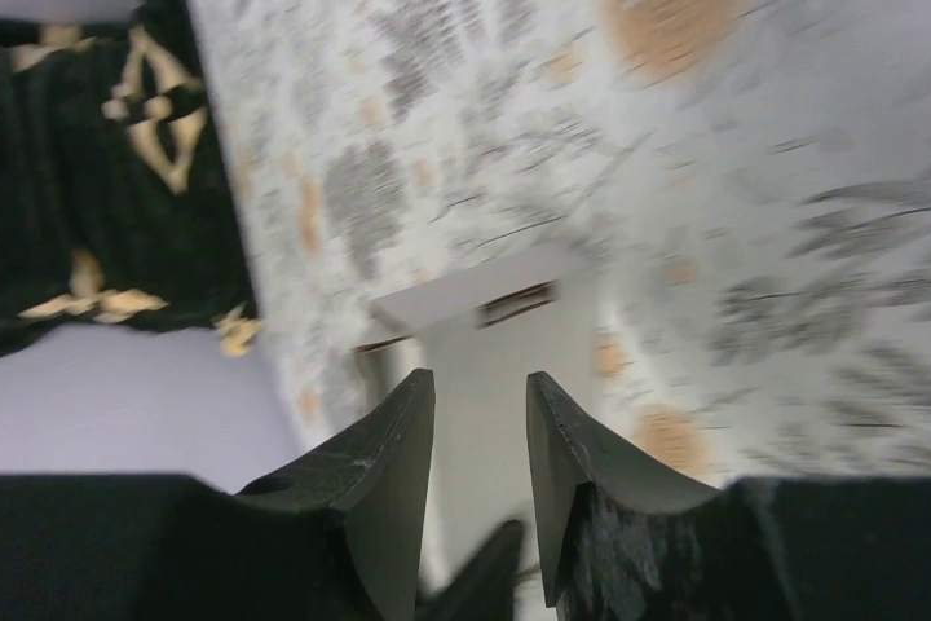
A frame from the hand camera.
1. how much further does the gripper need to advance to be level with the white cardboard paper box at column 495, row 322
25 mm
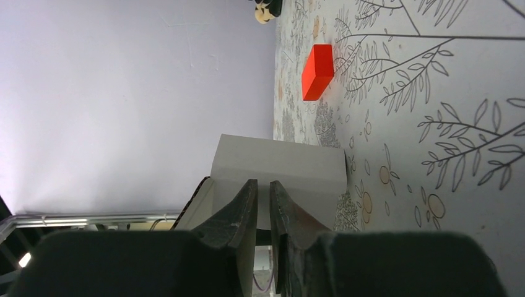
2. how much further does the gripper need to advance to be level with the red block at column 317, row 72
79 mm
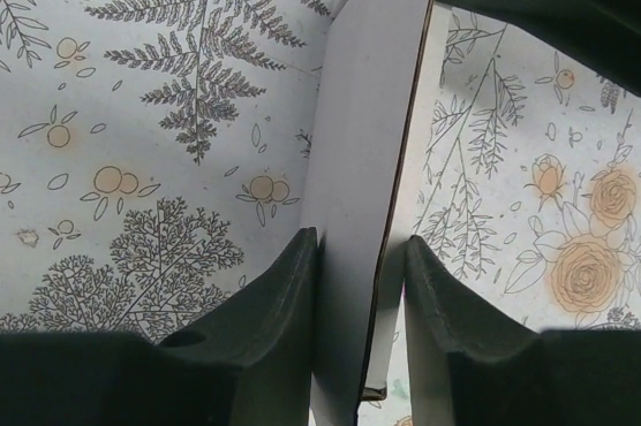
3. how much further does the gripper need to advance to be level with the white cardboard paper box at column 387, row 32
35 mm
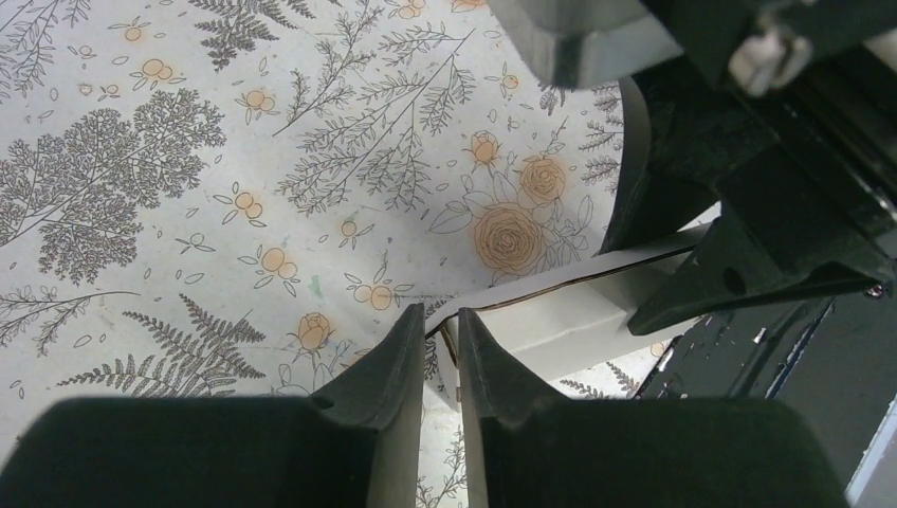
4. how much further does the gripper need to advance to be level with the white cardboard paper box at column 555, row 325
8 mm
